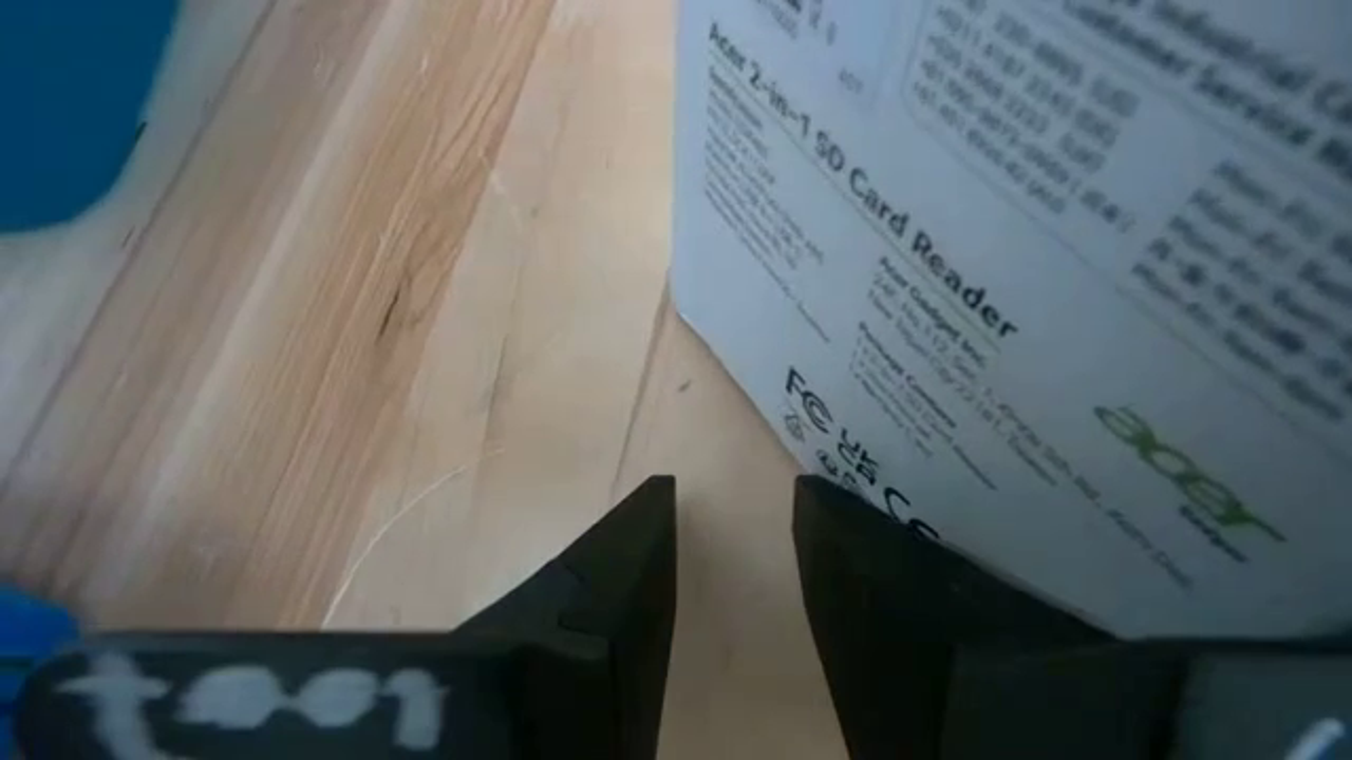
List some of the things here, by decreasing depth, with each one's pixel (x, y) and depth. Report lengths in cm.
blue plastic object: [77, 77]; 15.7 cm
white cardboard box: [1063, 290]; 5.2 cm

